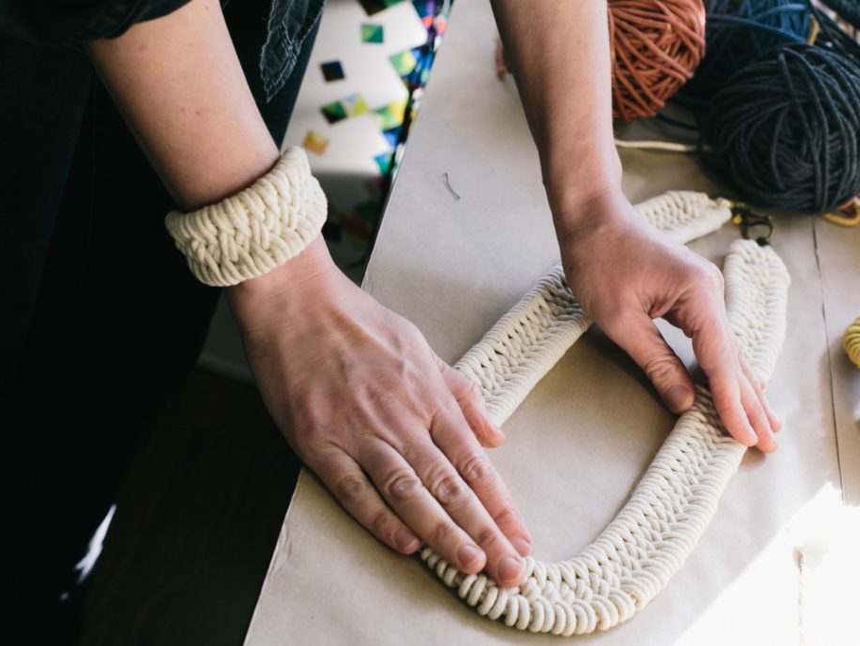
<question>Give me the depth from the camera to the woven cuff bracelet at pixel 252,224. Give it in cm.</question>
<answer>The depth is 60.6 cm.</answer>
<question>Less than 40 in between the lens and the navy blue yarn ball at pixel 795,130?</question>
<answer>Yes.</answer>
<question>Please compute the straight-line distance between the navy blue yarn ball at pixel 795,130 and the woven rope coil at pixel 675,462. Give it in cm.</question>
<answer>About 23.9 cm.</answer>
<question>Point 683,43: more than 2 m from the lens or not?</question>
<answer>No.</answer>
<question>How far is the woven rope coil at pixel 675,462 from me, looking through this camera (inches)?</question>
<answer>About 26.8 in from the camera.</answer>
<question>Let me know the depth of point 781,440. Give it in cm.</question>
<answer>It's 72.3 cm away.</answer>
